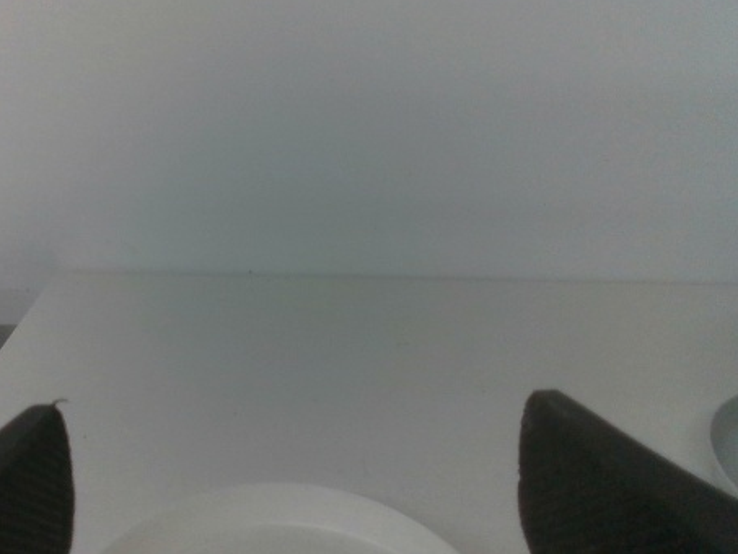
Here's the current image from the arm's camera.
### TCP to the dish at [251, 520], side/vertical/depth components? (Unit: cm) No need to be exact. Answer in a sentence.
For the tool tip to get to the dish at [251, 520], move it 1 cm left, 18 cm down and 20 cm forward.

